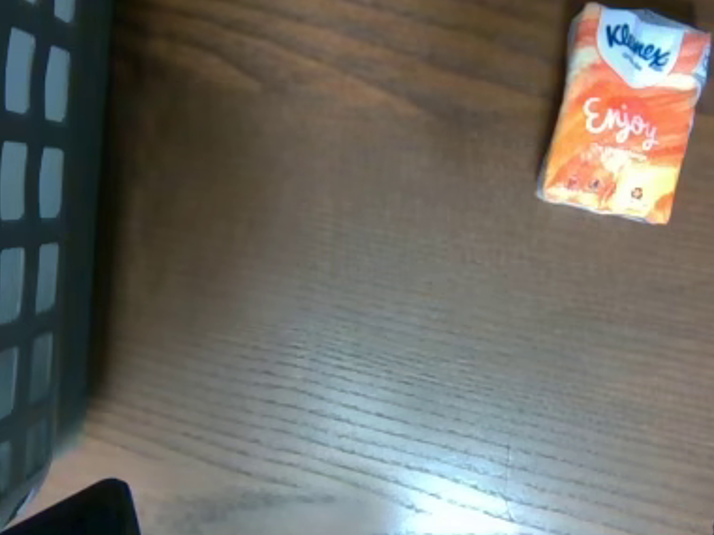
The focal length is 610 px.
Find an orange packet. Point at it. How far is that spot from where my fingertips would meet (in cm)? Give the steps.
Where the fingertips would meet: pixel (416, 516), depth ≈ 9.5 cm
Orange packet: pixel (636, 53), depth ≈ 22.7 cm
Ahead = object depth - fingertip depth = 22.7 - 9.5 = 13.2 cm
Right of the fingertips ≈ 8.1 cm
Down from the fingertips ≈ -12.6 cm
Total distance = √(ahead² + right² + down²) = √(13.2² + 8.1² + (-12.6)²) = 20.0 cm
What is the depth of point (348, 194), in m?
0.272
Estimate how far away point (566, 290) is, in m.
0.270
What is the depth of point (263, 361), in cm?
28.6
